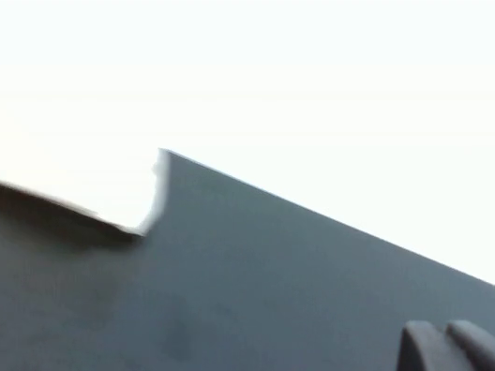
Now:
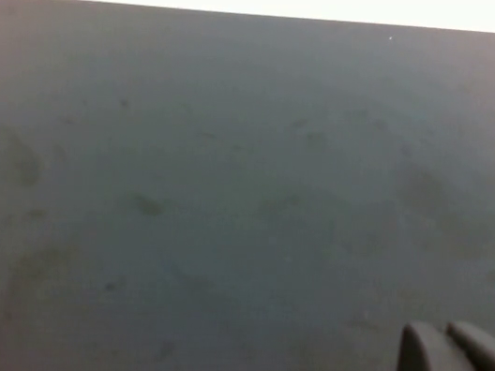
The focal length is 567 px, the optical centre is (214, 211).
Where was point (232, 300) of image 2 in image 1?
out of view
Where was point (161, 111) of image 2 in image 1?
[283, 319]
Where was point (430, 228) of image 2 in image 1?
out of view
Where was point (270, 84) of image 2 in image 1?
[383, 321]
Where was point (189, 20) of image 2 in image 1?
[329, 234]
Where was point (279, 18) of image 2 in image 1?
[409, 254]
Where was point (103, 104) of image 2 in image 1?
[238, 298]
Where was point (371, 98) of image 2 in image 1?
hidden
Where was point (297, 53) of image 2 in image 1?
[415, 296]
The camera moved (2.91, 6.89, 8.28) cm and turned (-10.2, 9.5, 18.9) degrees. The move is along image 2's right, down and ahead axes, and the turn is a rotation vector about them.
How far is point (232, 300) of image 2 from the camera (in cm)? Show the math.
Same point in image 1: out of view, so can't triangulate
Depth: about 30.6 cm
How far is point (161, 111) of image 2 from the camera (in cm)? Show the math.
Same point in image 1: (283, 319)
Lens distortion: small
Without the rotation = (283, 319) rotated by (10.2, -9.5, -18.9) degrees = (204, 206)
Parallax in y = 206 - 111 = 95 px
Pixels from centre = 206 - 211 = -5 px
Depth = (focal length * move down - pixels from centre * move ahead) / parallax = (567 * 6.89 - (-5) * 8.28) / 95 = (3906.63 - (-41.4)) / 95 = 3948.03 / 95 = 41.6 cm
